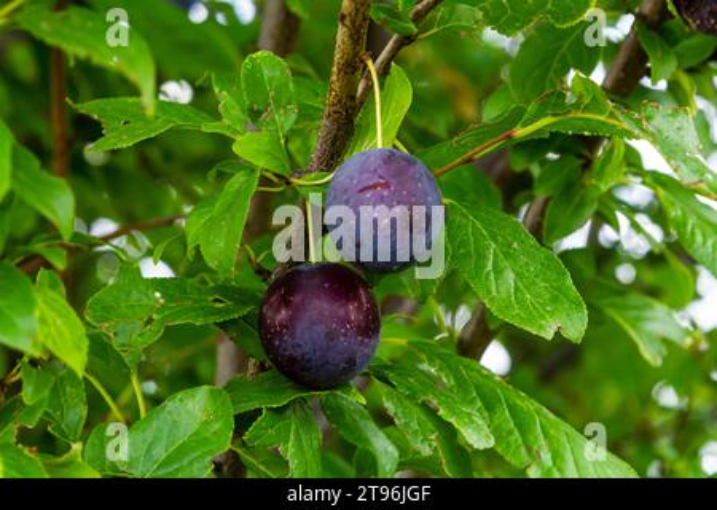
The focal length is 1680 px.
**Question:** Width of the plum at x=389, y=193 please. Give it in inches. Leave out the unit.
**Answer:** 1.1

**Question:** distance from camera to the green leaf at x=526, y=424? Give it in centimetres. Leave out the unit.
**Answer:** 43.7

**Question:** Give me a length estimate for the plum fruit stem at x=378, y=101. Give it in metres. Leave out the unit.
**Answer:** 0.023

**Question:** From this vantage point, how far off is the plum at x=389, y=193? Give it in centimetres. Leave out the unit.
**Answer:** 39.6

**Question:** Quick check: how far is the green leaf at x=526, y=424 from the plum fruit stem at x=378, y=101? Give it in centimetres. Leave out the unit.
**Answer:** 9.3

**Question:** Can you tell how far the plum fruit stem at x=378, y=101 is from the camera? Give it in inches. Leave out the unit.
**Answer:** 16.3

